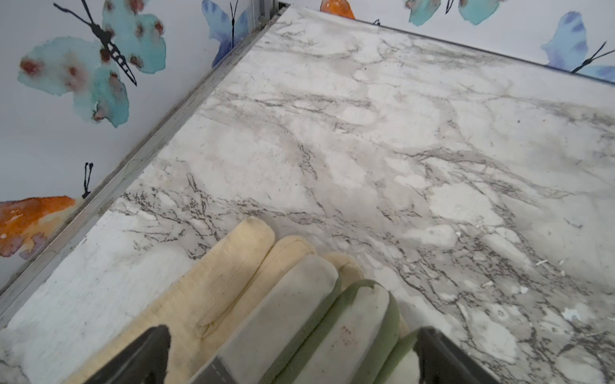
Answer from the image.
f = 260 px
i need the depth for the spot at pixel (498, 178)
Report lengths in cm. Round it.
25 centimetres
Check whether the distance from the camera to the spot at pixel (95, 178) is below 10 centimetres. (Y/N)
N
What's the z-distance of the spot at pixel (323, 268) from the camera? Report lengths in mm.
164 millimetres
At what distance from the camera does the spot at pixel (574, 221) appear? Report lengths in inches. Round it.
9 inches
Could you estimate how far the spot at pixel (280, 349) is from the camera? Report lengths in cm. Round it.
14 centimetres
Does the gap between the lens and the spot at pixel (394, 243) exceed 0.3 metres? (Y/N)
N
